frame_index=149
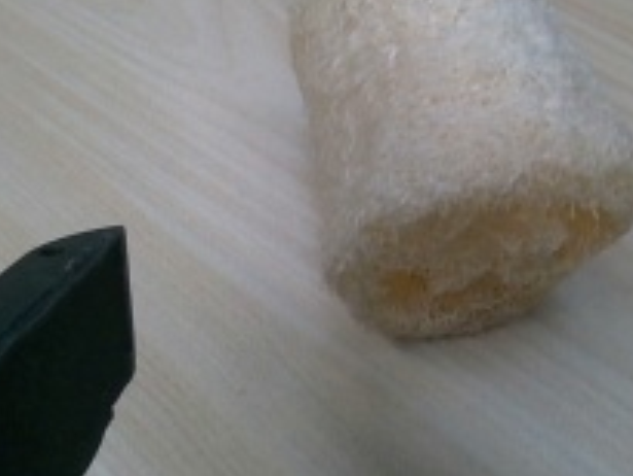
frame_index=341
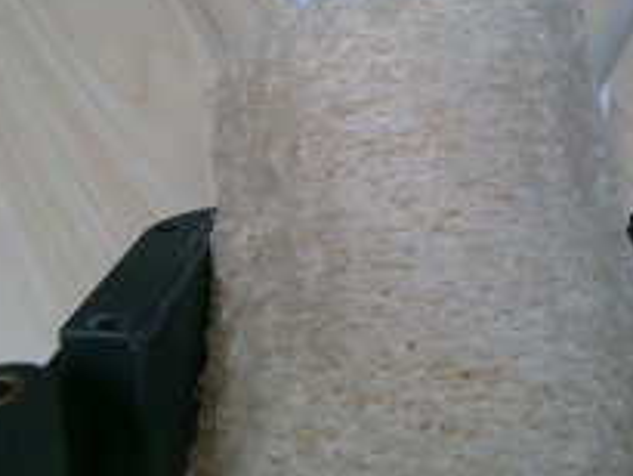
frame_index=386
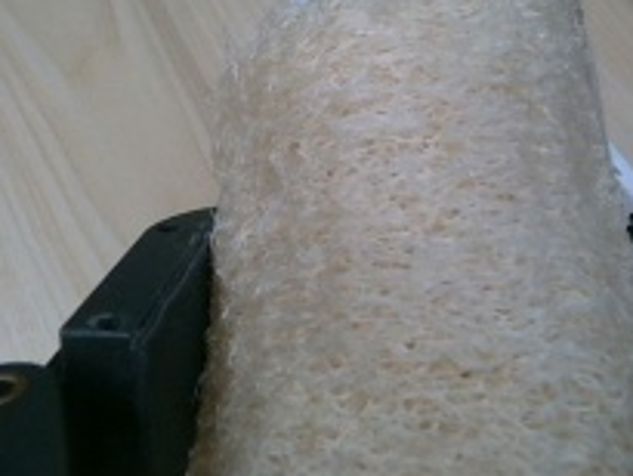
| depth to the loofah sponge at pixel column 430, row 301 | 3 inches |
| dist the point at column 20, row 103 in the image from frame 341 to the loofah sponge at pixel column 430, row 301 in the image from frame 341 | 8 inches |
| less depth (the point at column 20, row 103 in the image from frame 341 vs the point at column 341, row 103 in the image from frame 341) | the point at column 341, row 103 in the image from frame 341 |
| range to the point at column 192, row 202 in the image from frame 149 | 7 inches |
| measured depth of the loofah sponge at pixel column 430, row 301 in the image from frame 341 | 3 inches |
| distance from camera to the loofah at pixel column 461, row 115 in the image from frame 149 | 4 inches |
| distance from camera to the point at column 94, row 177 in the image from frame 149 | 7 inches |
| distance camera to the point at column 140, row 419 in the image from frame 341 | 3 inches |
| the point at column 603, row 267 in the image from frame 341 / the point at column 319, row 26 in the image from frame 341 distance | 2 inches |
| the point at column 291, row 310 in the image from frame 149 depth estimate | 6 inches |
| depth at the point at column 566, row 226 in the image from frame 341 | 3 inches |
